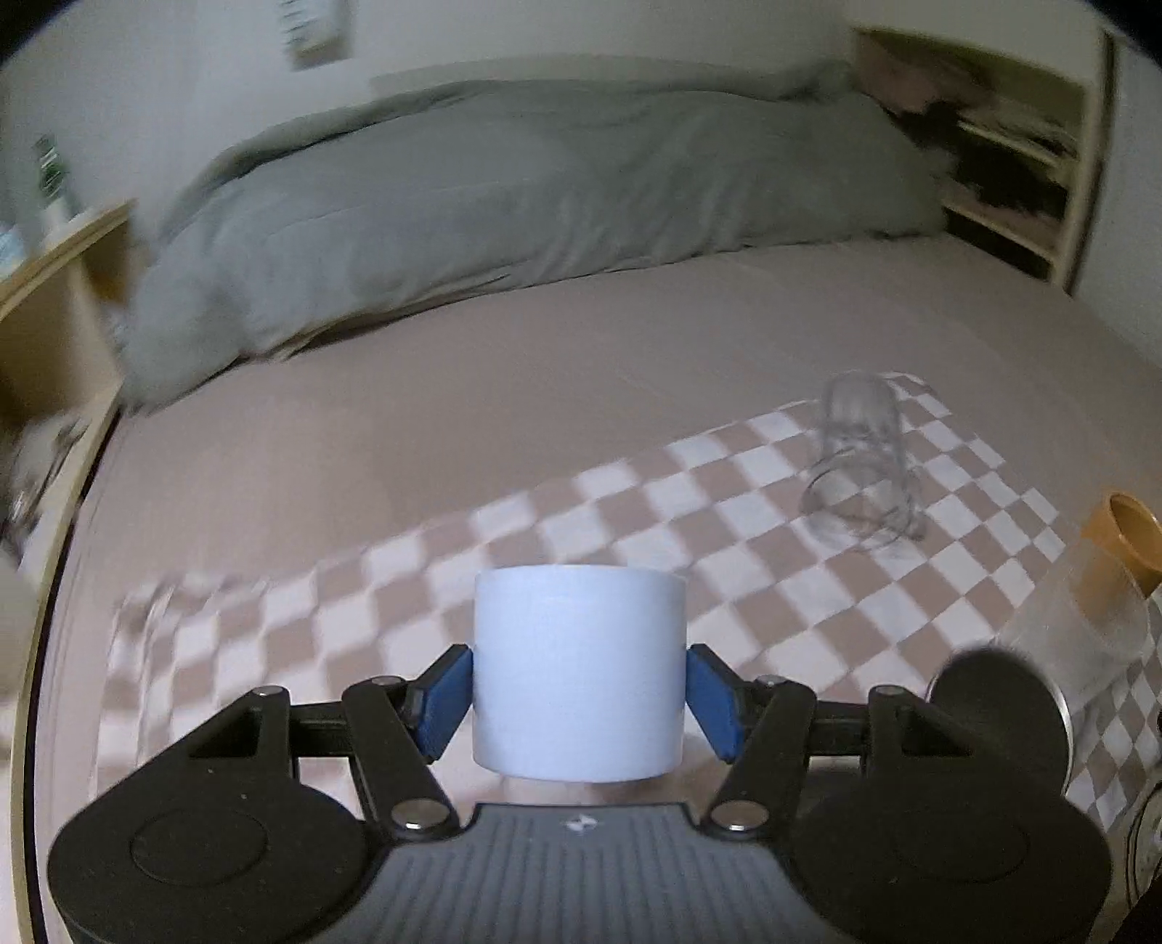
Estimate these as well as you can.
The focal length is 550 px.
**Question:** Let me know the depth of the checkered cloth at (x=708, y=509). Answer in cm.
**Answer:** Maybe 37.8 cm.

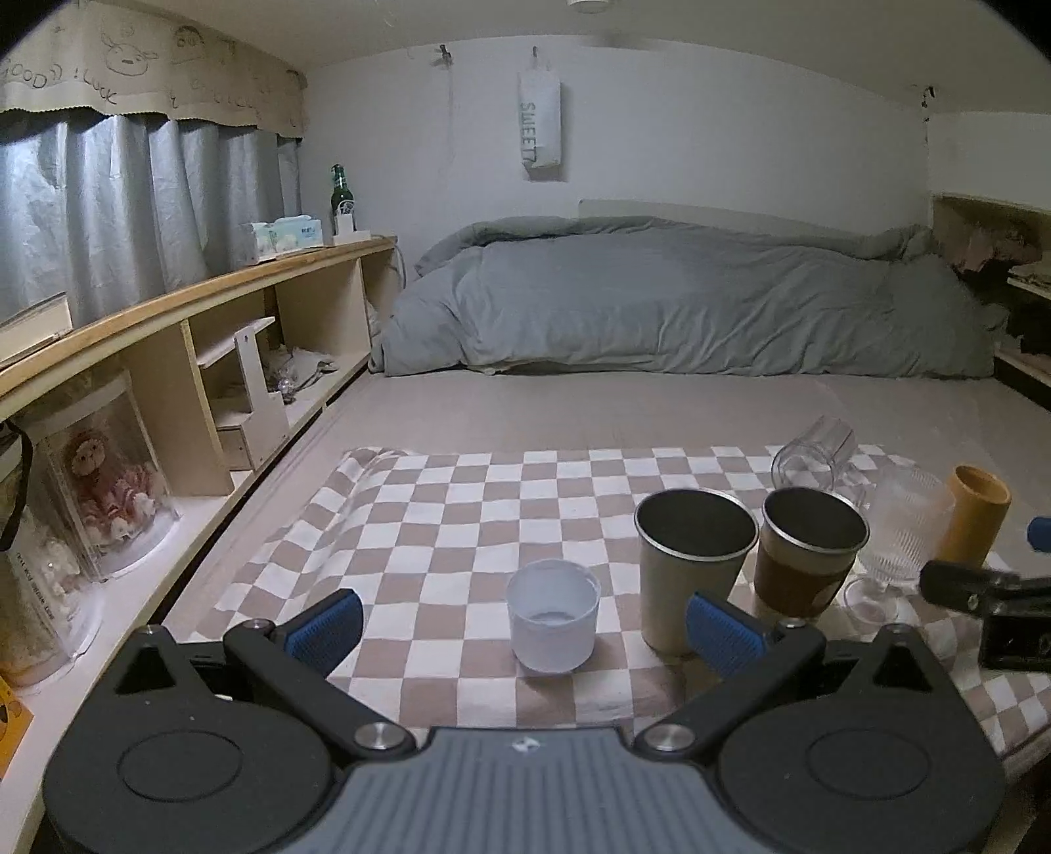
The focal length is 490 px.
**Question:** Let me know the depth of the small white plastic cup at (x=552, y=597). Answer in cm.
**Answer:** Maybe 36.5 cm.

